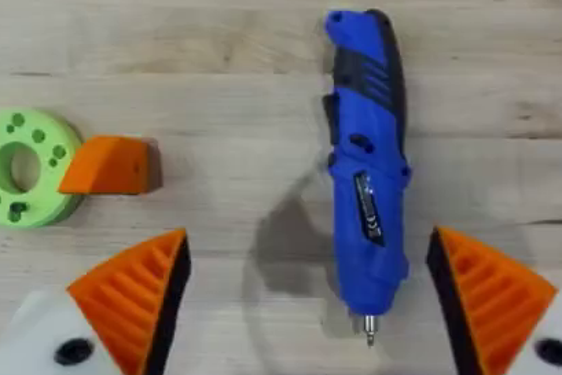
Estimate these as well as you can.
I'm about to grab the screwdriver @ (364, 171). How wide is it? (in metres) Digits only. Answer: 0.053
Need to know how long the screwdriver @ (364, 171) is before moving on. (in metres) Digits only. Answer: 0.199
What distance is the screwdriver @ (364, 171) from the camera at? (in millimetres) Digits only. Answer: 323
